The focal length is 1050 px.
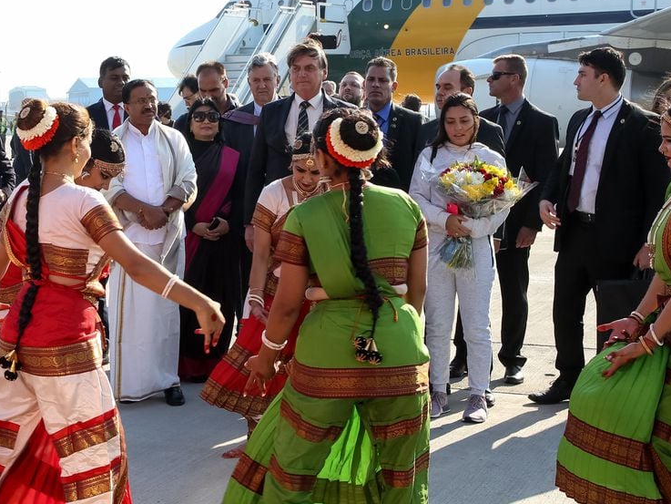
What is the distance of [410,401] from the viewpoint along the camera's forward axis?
327 centimetres

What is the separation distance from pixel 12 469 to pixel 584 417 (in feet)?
6.48

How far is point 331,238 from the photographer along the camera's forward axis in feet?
10.5

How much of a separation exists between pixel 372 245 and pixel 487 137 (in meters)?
2.91

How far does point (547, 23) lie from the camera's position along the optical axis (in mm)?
20619

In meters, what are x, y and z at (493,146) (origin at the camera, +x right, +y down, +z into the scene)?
(0.89, -0.60, 6.00)

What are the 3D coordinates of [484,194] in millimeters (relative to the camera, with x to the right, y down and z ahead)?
(745, -286, 5300)

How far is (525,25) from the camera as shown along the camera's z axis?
20.8 metres

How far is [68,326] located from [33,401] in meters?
0.34

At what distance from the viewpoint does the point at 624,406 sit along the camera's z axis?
3.55 meters

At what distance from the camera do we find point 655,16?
724 inches

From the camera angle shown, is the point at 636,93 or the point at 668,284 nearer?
the point at 668,284

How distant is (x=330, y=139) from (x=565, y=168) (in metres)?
3.14

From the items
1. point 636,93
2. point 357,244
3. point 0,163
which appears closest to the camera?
point 357,244

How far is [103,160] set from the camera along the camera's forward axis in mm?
4817

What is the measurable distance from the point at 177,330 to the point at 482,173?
2.14 m

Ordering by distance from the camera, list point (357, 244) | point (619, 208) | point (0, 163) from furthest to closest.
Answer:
point (0, 163)
point (619, 208)
point (357, 244)

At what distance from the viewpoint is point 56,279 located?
11.1 ft

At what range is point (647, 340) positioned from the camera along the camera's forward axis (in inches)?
140

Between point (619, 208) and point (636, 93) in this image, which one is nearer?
point (619, 208)

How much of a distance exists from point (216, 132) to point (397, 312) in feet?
12.0

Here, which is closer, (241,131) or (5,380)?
(5,380)

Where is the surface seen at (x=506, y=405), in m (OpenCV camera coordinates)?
(0.99, 0.88, 6.10)
